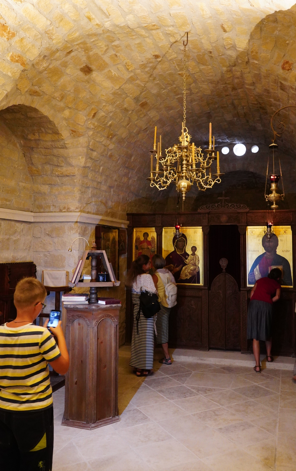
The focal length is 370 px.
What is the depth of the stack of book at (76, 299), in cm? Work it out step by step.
Edges: (61, 298), (88, 298)
True size ~ 29.2 cm
Apparent size = 88 - 61 = 27 px
Distance from the camera = focal length * true size / apparent size = 370 * 29.2 / 27 = 400.1 cm
